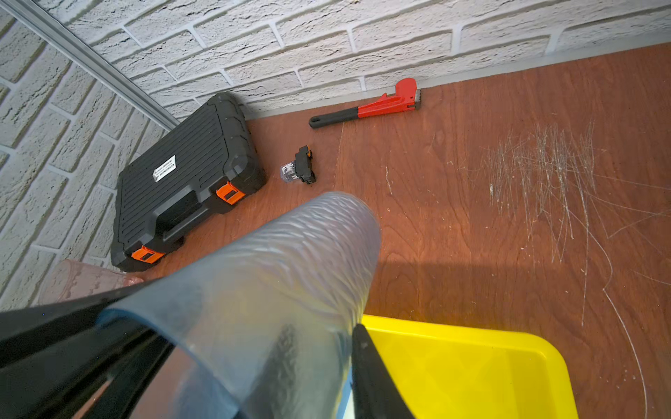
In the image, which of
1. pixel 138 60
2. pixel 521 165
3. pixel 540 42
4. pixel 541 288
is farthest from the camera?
pixel 138 60

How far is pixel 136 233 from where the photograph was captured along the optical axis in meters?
0.491

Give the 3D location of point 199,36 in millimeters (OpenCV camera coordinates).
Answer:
(-253, -326, 487)

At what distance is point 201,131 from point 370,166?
15.52 inches

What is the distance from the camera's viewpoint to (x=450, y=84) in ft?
1.398

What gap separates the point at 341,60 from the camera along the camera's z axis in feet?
1.561

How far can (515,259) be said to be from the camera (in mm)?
294

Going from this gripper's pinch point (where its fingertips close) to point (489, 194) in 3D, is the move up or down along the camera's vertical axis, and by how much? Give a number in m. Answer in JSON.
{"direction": "up", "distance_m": 0.064}

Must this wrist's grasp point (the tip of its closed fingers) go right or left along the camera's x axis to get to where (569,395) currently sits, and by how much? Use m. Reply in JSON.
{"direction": "right", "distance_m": 0.180}

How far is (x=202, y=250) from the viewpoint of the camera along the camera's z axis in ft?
1.669

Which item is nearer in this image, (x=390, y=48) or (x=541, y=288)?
(x=541, y=288)

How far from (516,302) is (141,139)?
0.908 meters

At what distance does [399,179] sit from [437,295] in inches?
6.93

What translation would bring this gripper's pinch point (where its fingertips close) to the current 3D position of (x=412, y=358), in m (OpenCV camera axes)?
(0.113, 0.128, 0.197)

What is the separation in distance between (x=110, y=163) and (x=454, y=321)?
2.718ft

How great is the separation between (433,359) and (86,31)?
0.886 meters

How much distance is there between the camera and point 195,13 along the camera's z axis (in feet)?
1.469

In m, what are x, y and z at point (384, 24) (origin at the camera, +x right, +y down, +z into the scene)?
(0.109, -0.289, 0.404)

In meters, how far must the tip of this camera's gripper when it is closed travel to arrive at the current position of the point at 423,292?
0.271

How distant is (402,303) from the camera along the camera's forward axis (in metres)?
0.324

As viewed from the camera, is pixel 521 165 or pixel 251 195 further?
pixel 251 195

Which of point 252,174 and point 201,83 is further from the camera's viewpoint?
point 201,83

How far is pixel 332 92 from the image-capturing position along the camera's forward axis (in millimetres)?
546

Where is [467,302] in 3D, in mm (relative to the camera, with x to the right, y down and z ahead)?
(184, 116, 296)

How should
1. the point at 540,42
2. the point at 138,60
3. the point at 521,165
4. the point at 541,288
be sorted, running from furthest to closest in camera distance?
the point at 138,60 > the point at 540,42 > the point at 521,165 > the point at 541,288

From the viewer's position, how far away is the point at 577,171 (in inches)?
11.93

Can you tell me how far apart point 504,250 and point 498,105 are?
222mm
